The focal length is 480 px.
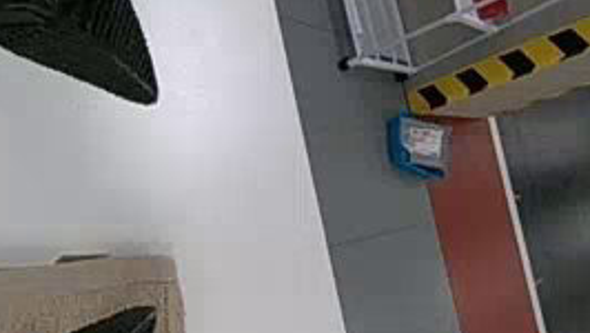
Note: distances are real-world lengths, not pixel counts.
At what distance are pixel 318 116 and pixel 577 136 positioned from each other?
11.028ft

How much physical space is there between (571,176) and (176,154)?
157.25 inches

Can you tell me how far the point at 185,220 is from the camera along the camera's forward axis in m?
0.330

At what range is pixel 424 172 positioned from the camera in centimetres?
194.3

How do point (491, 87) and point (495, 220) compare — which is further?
point (495, 220)

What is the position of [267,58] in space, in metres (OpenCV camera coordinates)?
(-0.022, -0.090, 0.418)

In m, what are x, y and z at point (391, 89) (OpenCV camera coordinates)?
(0.416, -0.326, 2.060)

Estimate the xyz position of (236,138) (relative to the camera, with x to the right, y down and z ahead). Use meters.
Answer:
(-0.044, -0.021, 0.376)

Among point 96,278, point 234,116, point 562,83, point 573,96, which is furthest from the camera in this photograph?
point 573,96

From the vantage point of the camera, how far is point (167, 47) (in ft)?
1.178

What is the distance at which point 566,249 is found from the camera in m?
3.181

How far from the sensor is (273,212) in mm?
379

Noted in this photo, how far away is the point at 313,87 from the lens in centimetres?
170.6

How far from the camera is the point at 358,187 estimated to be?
5.688 feet

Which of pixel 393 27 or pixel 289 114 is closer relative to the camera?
pixel 289 114

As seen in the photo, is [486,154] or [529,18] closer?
[529,18]

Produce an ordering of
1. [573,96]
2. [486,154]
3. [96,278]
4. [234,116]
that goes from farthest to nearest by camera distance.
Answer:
[573,96]
[486,154]
[234,116]
[96,278]

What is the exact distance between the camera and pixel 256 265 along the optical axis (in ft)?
1.169

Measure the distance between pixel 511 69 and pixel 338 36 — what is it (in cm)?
67.5

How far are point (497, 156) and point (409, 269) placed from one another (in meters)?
1.238

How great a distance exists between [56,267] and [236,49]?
8.68 inches

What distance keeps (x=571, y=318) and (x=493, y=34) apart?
7.029ft

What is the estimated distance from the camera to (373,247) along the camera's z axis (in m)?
1.708
